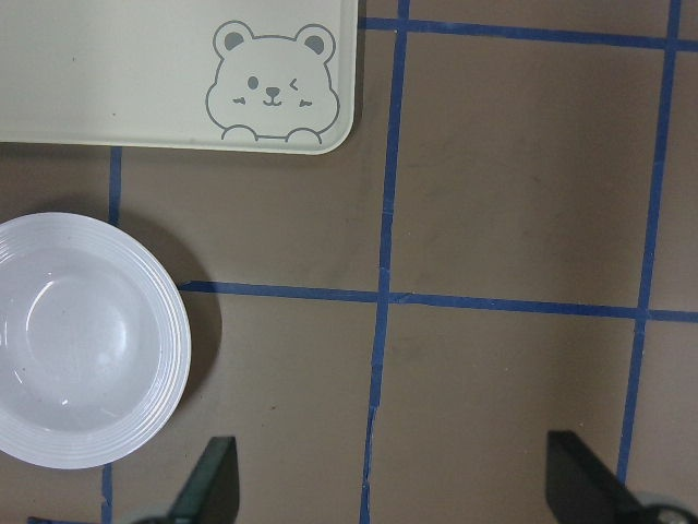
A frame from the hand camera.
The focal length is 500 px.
Figure out the distance from the fingertips to the white round plate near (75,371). Report lengths in centimeters. Return JSON.
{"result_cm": 40.0}
